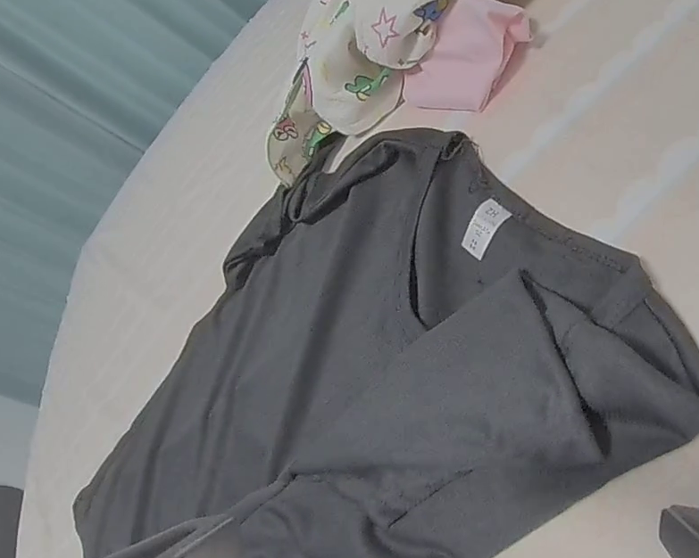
Operator: What's the depth of the surface at (462,225) in this frame (cm)? Round it. Answer in JSON.
Robot: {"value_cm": 26}
Operator: Straight-line distance, the surface at (544,488) to the surface at (269,223) (cm)? Round it. Answer in JSON.
Robot: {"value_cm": 31}
Operator: What is the distance between the camera and the surface at (544,488) (cm)? Round it. Answer in JSON.
Robot: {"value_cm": 15}
Operator: Does the surface at (46,391) appear closer to the camera than the surface at (674,19) in this picture? Answer in JSON.
Robot: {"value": false}
Operator: What distance separates the surface at (326,262) from the camera (cm)? Round it. Answer in JSON.
Robot: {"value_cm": 32}
Operator: Now find how far the surface at (326,262) is from the surface at (674,19). [cm] Round it. Answer in JSON.
Robot: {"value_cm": 27}
Operator: Find the distance between the surface at (234,377) and the camera. [cm] Round it. Answer in JSON.
Robot: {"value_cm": 36}
